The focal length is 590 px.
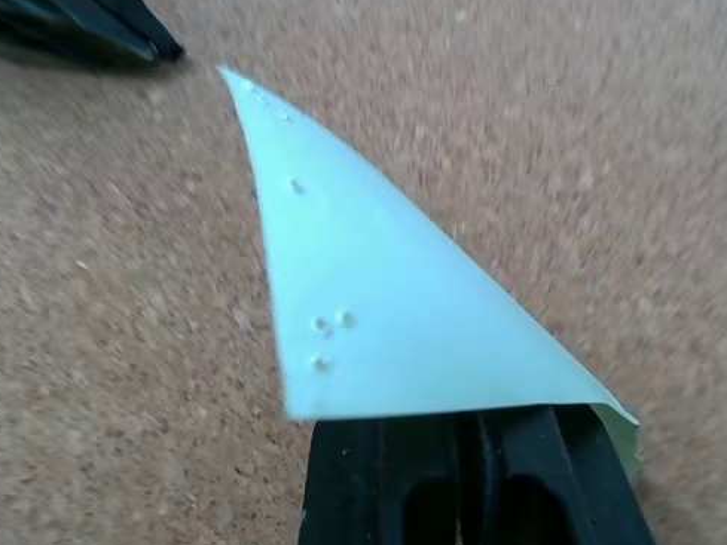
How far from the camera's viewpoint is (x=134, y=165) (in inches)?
5.44

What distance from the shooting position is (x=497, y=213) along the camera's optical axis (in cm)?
12.9

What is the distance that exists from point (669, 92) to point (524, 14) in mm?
45

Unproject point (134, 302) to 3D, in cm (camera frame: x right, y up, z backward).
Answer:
(-4.7, -0.6, -12.2)

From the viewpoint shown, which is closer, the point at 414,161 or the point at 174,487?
the point at 174,487

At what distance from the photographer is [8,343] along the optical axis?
11.8cm

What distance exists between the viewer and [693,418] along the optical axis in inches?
4.22

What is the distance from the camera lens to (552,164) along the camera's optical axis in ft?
0.44

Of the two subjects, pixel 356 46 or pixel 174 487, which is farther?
pixel 356 46

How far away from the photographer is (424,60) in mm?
151

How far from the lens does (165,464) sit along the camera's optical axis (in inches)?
4.20

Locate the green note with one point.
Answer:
(351, 290)

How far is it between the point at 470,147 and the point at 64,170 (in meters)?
0.10

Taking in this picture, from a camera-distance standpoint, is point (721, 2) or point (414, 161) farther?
point (721, 2)

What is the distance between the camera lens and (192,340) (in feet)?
0.39

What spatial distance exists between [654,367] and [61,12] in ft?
0.50

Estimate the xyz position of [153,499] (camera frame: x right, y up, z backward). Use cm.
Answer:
(-3.7, -4.0, -10.4)

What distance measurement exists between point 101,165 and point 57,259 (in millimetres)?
26
